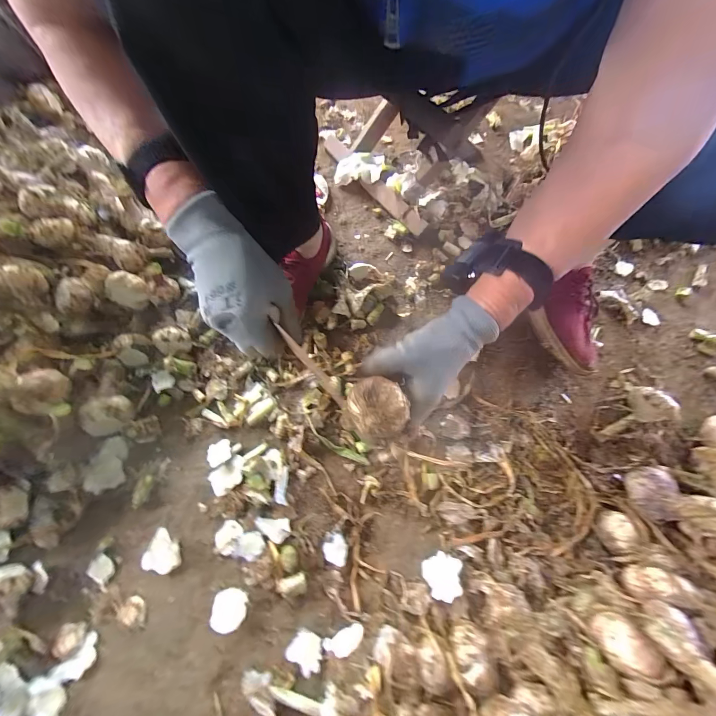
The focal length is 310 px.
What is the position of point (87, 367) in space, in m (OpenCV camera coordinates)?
(-0.322, 0.012, 0.369)

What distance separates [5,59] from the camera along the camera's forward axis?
1.762 ft

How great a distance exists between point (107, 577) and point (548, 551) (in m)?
0.53

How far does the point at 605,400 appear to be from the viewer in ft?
1.53

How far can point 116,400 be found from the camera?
38.8 cm

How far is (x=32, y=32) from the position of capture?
0.23m

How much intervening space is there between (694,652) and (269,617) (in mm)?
388

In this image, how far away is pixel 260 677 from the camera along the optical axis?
336 millimetres

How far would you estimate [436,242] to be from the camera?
0.53m

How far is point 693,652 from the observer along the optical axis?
9.84 inches

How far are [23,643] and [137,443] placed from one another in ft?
0.70

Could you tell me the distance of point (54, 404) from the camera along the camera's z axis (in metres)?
0.34

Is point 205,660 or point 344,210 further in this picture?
point 344,210

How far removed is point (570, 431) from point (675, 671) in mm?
241

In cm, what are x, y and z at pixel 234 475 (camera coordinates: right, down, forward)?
(-15.4, 14.6, 38.4)

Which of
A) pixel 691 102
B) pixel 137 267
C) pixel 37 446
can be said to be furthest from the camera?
pixel 137 267

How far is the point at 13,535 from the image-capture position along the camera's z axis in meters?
0.35

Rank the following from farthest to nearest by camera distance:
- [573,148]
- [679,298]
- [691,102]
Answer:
[679,298]
[573,148]
[691,102]

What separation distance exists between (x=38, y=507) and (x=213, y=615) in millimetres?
248

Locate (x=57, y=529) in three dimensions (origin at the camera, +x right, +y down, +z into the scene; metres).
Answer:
(-0.345, 0.197, 0.356)

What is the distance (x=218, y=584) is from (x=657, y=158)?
0.56 metres

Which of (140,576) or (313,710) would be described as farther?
(140,576)
